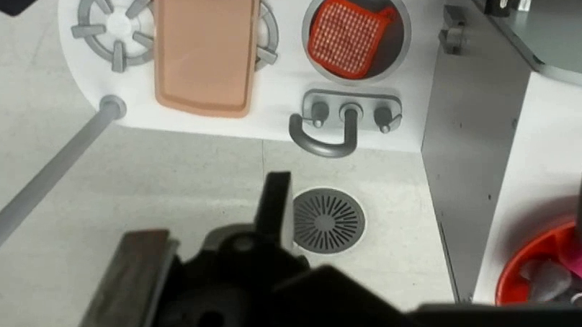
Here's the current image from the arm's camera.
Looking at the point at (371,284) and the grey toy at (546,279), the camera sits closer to the grey toy at (546,279).
